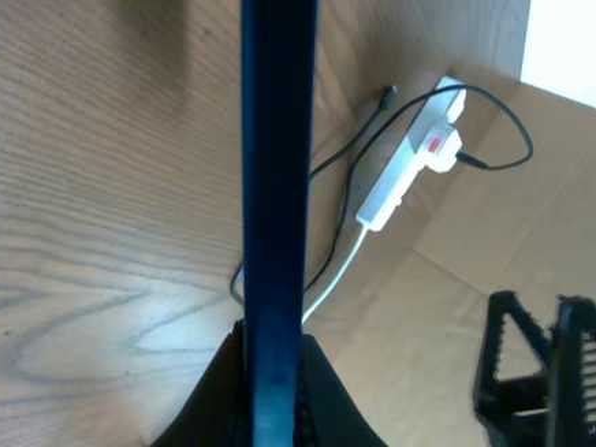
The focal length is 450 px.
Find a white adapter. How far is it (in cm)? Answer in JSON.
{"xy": [429, 145], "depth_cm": 51.7}
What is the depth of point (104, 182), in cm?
22.8
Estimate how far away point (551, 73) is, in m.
0.84
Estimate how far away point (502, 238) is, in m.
0.87
